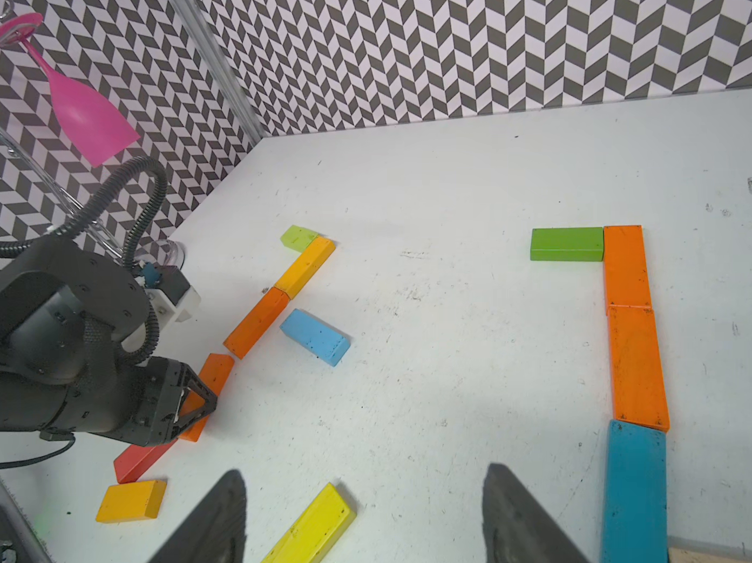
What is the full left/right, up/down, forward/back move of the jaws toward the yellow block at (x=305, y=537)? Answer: left: 31 mm, down: 186 mm and forward: 95 mm
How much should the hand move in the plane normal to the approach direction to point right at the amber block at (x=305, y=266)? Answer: left: 50 mm and down: 103 mm
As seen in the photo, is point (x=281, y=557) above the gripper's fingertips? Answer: no
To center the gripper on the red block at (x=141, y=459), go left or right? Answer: left
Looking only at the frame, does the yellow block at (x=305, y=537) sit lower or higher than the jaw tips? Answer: lower
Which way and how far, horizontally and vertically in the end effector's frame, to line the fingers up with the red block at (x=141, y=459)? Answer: left: 203 mm and down: 221 mm
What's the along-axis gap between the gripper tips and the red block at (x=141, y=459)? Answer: approximately 183 mm
